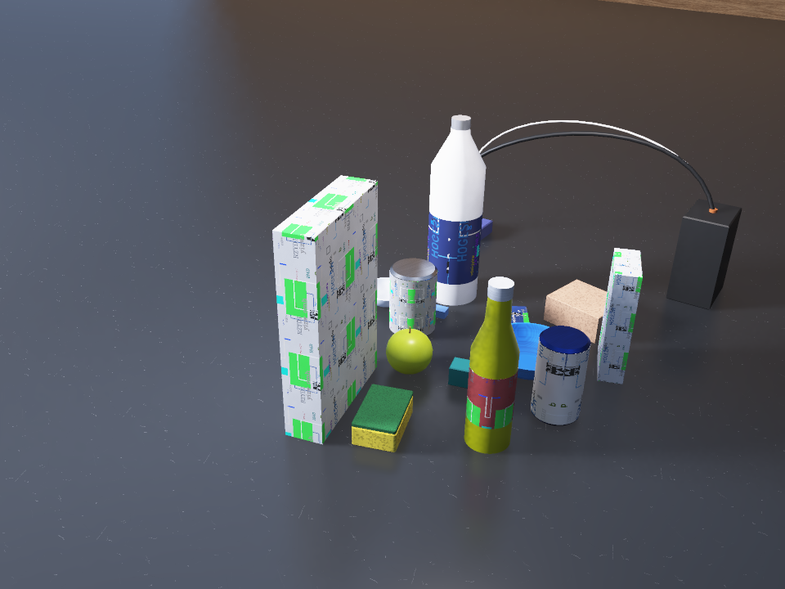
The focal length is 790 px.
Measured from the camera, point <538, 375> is 104.0 cm away.
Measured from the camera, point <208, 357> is 119.0 cm away.
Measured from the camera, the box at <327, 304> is 94.6 cm away.
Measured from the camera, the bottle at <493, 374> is 94.7 cm away.
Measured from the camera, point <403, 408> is 102.8 cm away.
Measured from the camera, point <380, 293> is 136.4 cm away.
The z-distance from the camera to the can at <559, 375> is 101.5 cm.
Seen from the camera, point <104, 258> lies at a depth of 147.6 cm.
